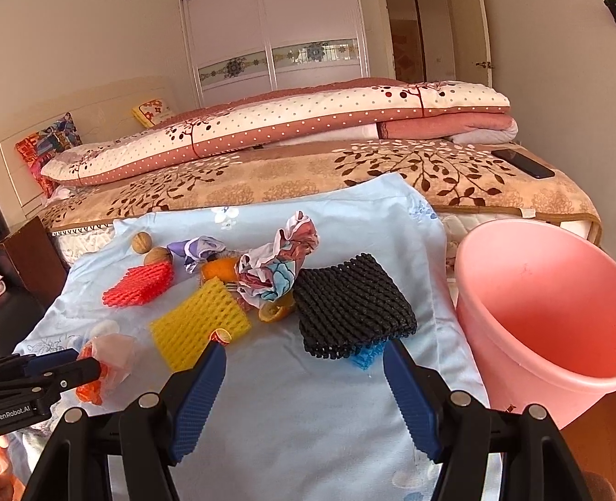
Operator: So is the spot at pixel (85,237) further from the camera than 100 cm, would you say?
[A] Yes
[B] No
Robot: B
